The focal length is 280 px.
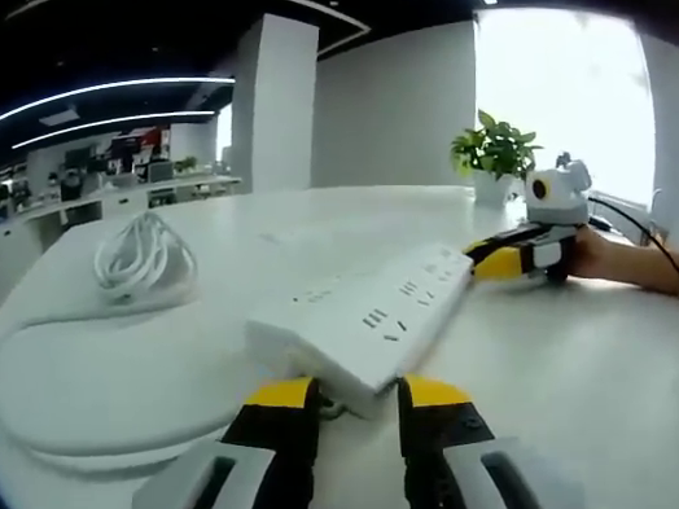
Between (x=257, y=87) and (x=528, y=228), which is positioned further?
(x=257, y=87)

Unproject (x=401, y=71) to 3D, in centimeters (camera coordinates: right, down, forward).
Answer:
(62.5, -191.1, 233.5)

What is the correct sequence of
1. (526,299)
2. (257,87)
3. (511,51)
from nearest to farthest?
(526,299) < (511,51) < (257,87)

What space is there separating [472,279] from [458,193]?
3.157 ft

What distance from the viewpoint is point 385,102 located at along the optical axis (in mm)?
2554

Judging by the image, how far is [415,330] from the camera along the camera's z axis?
13.0 centimetres

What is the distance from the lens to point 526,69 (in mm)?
1524

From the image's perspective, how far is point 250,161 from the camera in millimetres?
2600

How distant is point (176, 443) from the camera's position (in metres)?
0.083

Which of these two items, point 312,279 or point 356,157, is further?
point 356,157

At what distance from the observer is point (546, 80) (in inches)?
56.27

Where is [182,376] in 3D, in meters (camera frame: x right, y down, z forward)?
(-0.091, 0.070, 0.126)

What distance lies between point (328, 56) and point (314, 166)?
1.531 meters

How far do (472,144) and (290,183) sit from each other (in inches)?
89.54

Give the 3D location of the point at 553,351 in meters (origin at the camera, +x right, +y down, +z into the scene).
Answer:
(0.145, 0.068, 0.135)

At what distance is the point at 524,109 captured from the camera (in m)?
1.689

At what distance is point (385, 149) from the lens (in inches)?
106.39

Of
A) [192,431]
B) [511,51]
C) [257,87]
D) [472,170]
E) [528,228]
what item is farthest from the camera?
[257,87]

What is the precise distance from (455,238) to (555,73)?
92.96 inches

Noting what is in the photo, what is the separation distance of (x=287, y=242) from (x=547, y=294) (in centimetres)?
33.3

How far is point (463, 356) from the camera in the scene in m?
0.147

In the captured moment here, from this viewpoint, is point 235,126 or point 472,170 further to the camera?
point 235,126

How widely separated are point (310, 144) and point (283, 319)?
3.068m
